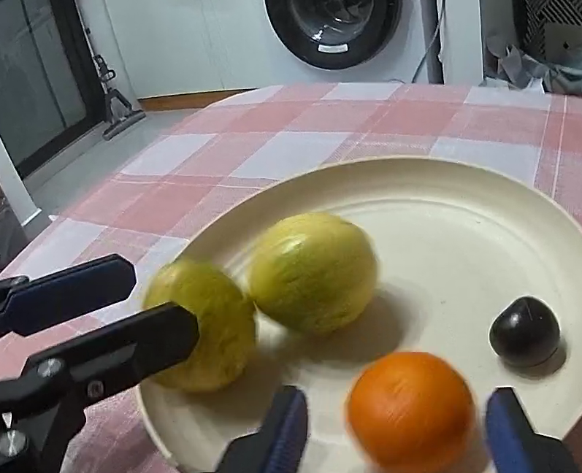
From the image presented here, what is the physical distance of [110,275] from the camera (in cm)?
17.0

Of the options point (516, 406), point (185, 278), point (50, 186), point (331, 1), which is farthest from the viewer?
point (50, 186)

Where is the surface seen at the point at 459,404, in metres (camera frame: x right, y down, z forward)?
(0.047, 0.048, 0.114)

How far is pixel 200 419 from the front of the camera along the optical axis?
0.539ft

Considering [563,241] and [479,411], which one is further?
[563,241]

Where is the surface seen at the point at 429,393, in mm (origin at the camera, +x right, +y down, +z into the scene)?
(38, 44, 116)

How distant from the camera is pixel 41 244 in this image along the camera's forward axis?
1.192 feet

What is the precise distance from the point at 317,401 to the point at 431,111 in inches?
11.01

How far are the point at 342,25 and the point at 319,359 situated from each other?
1.387 metres

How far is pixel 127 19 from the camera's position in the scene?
2.033 metres

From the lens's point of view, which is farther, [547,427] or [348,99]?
[348,99]

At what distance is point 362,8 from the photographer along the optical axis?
1.374 metres

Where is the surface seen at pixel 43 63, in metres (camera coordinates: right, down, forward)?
(-1.341, -0.918, 1.968)

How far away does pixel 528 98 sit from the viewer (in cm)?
34.1

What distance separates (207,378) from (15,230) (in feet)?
5.063

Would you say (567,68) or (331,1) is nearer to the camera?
(567,68)

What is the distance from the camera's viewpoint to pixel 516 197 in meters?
0.195

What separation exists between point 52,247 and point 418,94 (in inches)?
13.94

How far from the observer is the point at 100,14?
2070mm

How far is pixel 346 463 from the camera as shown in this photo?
13.8 centimetres

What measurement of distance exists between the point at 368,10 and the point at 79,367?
142.7cm

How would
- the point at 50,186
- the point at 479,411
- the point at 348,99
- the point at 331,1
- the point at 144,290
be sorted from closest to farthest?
1. the point at 479,411
2. the point at 144,290
3. the point at 348,99
4. the point at 331,1
5. the point at 50,186

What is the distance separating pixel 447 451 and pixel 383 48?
1306mm
